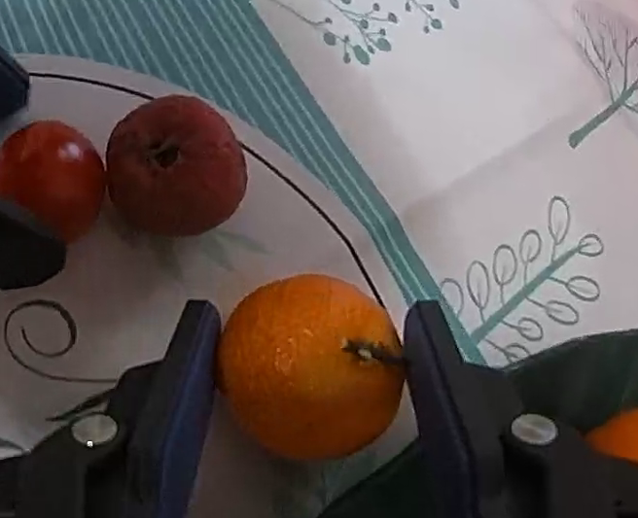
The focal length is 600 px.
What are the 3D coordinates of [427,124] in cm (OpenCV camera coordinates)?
(3.5, -4.2, 18.4)

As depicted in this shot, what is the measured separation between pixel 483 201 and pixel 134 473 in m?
0.139

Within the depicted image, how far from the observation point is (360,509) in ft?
0.369

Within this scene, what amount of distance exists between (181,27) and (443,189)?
0.093 metres

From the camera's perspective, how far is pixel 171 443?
0.082 metres

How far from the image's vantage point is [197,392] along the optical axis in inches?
3.88

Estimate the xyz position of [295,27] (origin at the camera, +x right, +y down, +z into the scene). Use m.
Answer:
(-0.008, -0.073, 0.178)

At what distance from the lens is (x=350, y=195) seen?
165 mm

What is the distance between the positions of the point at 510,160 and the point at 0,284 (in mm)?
159

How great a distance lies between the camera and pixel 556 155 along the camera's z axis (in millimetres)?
202

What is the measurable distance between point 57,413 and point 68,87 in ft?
0.277

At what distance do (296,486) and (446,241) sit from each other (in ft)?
0.269

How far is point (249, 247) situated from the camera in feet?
0.490

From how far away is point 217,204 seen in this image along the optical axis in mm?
126

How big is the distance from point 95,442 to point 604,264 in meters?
0.176

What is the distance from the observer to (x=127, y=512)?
7.2 centimetres

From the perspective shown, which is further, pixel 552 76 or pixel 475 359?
pixel 552 76

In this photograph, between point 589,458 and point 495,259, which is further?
point 495,259

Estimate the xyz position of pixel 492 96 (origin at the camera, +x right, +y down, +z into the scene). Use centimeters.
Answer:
(6.2, -5.7, 20.0)

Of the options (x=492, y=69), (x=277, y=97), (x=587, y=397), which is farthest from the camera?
(x=492, y=69)

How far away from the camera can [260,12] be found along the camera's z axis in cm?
17.6

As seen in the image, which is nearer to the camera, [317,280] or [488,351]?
[317,280]

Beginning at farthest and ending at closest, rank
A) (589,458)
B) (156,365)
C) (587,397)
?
(587,397)
(156,365)
(589,458)
